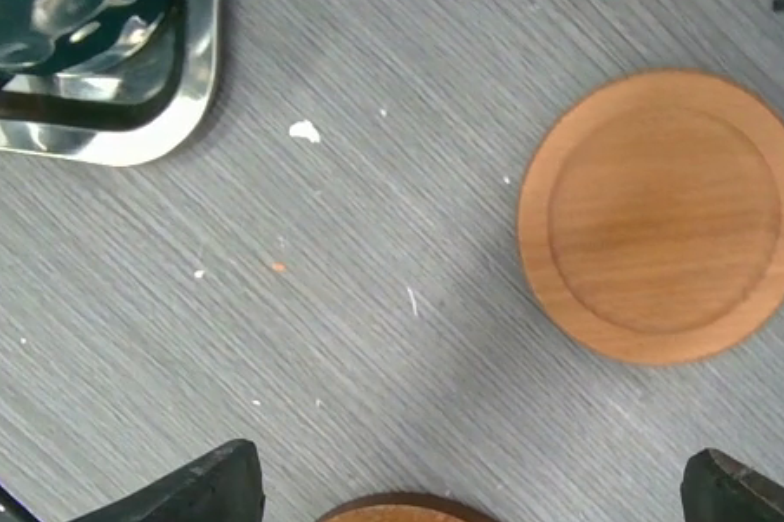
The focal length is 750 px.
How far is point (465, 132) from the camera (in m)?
0.238
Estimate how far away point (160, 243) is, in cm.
26.2
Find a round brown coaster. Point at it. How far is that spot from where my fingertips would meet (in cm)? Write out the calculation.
Where the fingertips would meet: pixel (470, 462), depth ≈ 14.9 cm
Round brown coaster: pixel (665, 193), depth ≈ 22.8 cm
Ahead = object depth - fingertip depth = 22.8 - 14.9 = 7.9 cm
Right of the fingertips ≈ 5.8 cm
Down from the fingertips ≈ -7.2 cm
Distance = √(ahead² + right² + down²) = √(7.9² + 5.8² + (-7.2)²) = 12.2 cm
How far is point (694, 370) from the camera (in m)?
0.248
